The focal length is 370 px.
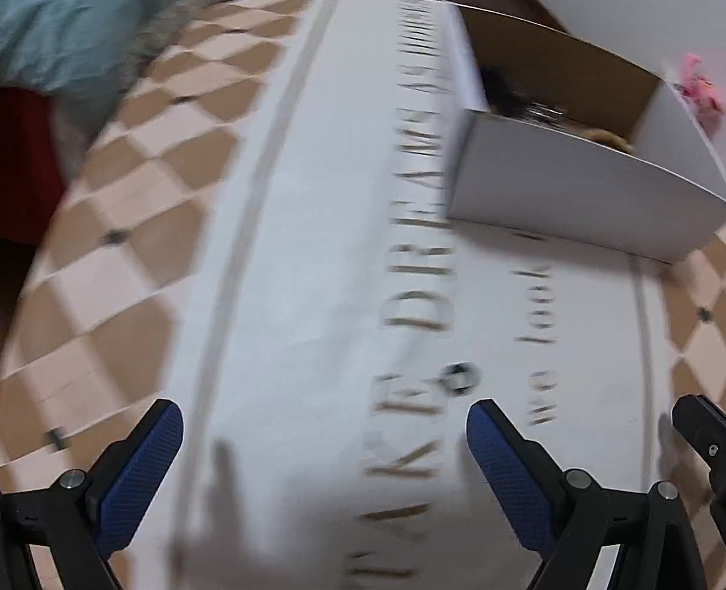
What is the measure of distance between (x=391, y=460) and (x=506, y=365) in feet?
0.214

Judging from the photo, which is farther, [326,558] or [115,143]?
[115,143]

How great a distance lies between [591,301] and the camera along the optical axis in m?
0.167

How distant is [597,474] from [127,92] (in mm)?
498

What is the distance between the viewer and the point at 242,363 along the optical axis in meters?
0.148

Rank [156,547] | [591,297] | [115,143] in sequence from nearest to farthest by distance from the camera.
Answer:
[156,547] → [591,297] → [115,143]

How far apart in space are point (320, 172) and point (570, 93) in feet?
0.628

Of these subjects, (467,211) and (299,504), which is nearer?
(299,504)

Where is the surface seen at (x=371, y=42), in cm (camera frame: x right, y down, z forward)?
(1.3, -21.0, 25.1)

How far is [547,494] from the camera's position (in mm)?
66

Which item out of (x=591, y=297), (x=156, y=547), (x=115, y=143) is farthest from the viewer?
(x=115, y=143)

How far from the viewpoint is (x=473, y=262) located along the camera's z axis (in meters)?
0.172

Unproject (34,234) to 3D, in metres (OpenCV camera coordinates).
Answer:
(-0.518, -0.101, 0.398)

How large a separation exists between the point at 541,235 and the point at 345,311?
0.115 m

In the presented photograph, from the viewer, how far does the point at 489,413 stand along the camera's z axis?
0.348ft

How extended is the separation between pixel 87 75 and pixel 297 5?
222 mm

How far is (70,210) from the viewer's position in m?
0.179

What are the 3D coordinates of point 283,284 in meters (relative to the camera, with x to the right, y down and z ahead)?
(-0.036, -0.005, 0.164)

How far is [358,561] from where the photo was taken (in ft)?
0.389

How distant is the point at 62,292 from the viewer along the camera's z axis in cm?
15.7

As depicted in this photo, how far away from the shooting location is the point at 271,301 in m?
0.160

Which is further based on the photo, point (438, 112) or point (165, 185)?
point (438, 112)

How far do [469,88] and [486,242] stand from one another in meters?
0.079
